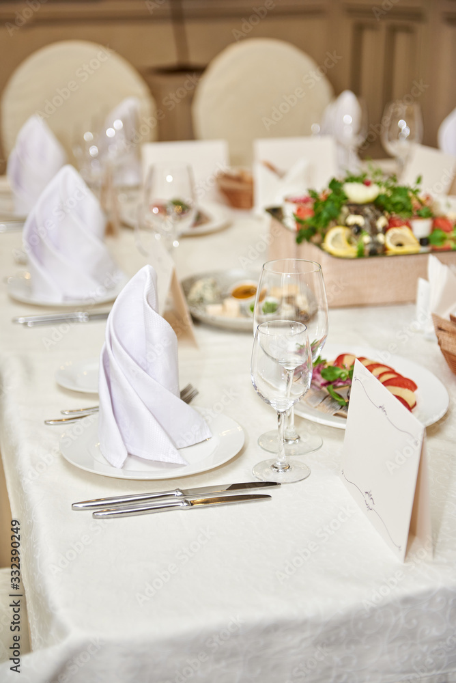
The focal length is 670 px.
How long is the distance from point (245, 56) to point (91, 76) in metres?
0.70

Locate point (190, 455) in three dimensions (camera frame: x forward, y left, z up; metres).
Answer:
(0.85, 0.05, -0.14)

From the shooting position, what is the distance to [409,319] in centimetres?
136

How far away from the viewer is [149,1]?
3361 mm

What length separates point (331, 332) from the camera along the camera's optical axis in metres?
1.29

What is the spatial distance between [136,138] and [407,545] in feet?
5.89

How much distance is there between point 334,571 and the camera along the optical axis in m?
0.68

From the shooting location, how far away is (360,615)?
650 millimetres

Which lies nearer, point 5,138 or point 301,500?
point 301,500

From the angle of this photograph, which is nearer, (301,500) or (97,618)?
(97,618)

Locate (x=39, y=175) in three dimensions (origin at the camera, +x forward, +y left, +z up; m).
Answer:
(2.00, 0.56, 0.49)

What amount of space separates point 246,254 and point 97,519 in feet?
3.74

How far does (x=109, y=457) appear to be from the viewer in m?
0.83

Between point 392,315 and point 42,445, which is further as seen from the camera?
point 392,315

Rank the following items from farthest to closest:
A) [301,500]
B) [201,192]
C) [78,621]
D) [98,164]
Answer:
1. [201,192]
2. [98,164]
3. [301,500]
4. [78,621]

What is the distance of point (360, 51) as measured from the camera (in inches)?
149

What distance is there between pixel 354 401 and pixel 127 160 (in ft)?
5.34

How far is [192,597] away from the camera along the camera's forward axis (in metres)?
0.64

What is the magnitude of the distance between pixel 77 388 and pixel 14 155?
123 centimetres

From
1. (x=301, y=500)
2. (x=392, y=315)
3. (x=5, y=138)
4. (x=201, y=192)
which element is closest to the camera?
(x=301, y=500)

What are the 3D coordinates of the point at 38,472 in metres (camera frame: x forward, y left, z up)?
(0.85, 0.24, -0.17)

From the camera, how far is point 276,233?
1.66 meters

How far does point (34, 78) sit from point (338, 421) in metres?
2.53
